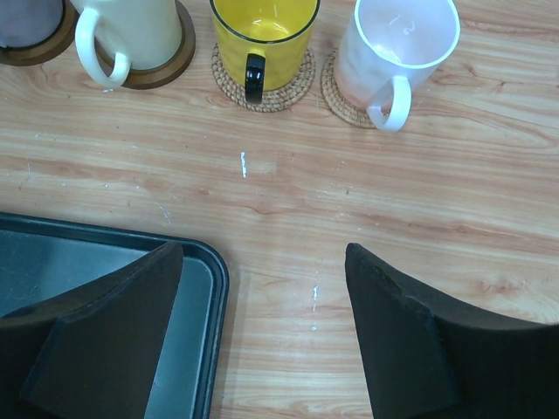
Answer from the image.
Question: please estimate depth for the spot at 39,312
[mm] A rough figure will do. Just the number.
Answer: 73

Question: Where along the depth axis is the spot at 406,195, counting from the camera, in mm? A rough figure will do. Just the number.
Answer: 347

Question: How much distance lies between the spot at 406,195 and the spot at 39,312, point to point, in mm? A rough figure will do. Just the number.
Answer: 333

